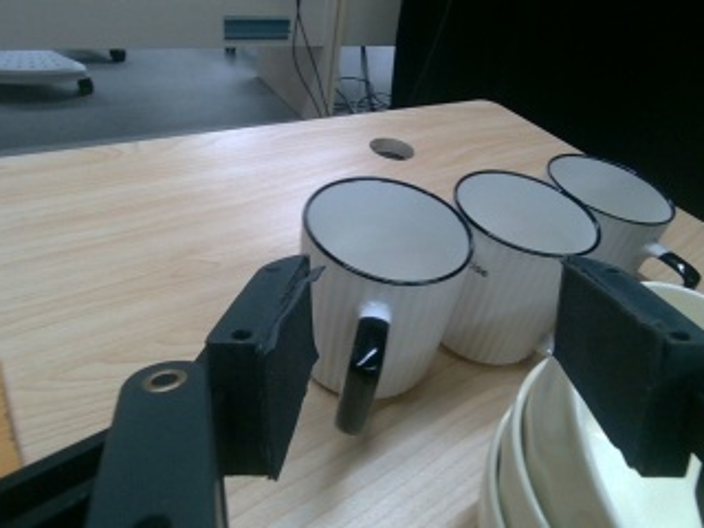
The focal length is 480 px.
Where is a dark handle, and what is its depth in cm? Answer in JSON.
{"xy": [364, 370], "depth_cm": 18.8}
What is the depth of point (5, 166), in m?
0.37
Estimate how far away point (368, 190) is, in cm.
26.9
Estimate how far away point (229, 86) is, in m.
1.97
